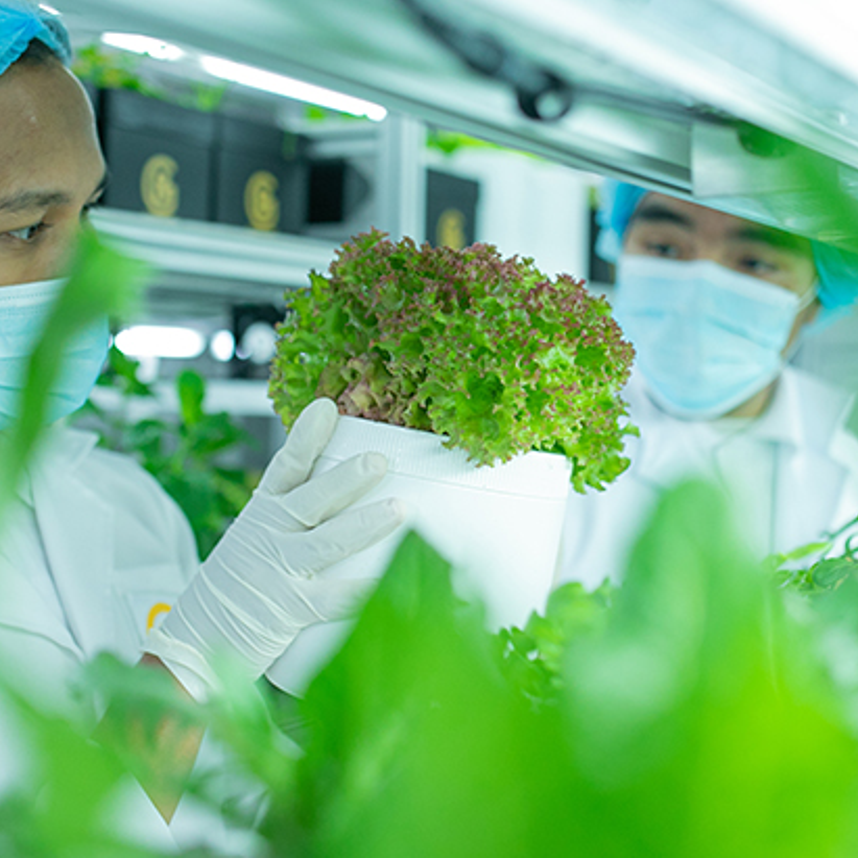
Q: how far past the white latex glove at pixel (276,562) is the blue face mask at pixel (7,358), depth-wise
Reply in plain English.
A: 9.6 cm, approximately.
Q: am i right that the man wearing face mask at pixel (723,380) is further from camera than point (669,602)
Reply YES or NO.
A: YES
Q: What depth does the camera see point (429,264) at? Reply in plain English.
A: About 48.1 cm from the camera.
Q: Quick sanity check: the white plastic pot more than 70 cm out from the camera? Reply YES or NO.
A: NO
